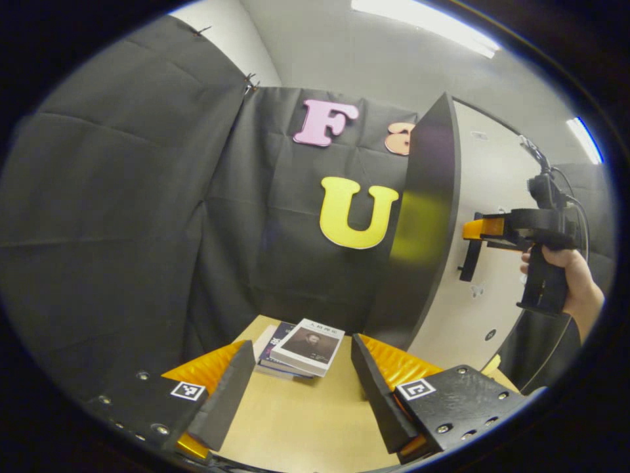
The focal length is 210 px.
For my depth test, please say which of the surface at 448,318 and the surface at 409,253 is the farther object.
surface at 409,253
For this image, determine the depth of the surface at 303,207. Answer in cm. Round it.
94
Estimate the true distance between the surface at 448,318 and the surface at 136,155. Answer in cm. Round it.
107
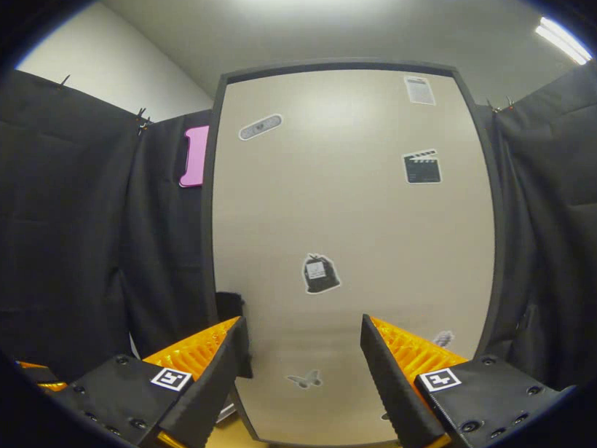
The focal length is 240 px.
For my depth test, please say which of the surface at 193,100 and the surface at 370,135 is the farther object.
surface at 193,100
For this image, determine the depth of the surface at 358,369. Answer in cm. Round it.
24
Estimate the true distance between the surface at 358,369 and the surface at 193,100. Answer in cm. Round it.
270
